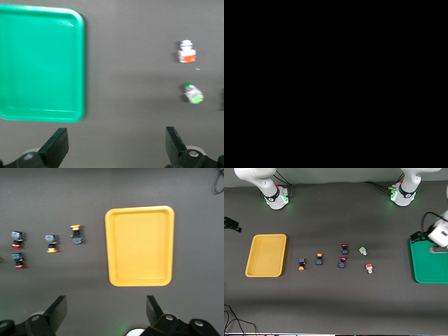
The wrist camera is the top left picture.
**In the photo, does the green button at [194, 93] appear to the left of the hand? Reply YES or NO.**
NO

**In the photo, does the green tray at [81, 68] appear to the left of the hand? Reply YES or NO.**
YES

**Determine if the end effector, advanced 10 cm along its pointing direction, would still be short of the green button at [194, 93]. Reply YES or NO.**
YES

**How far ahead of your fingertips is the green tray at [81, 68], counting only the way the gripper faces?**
32.1 cm

